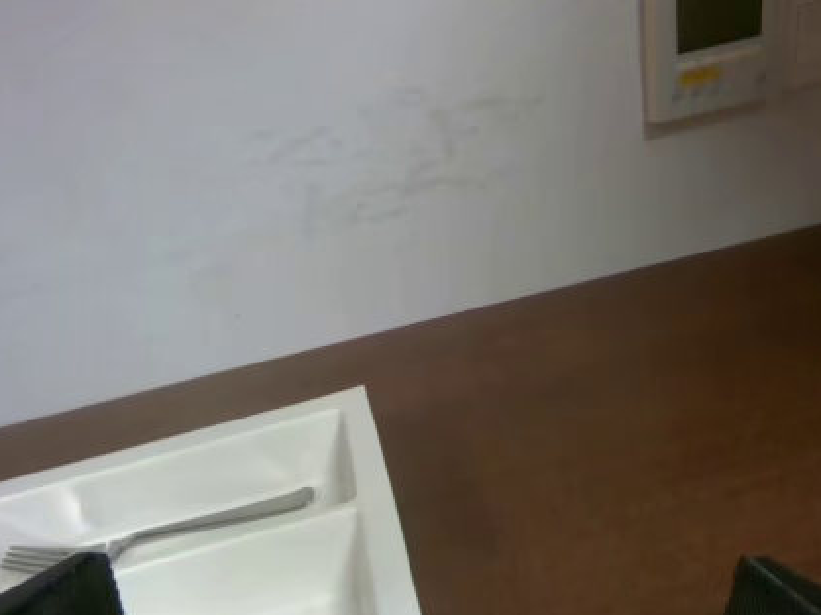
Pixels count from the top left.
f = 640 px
> Estimate the straight-line distance from the gripper tips to the tray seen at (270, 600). In cm, please. Round it. Answer in JSON.
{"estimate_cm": 27}
> Estimate the straight-line distance from the gripper tips to the fork. In cm, please. Round it. Answer in JSON.
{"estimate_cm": 42}
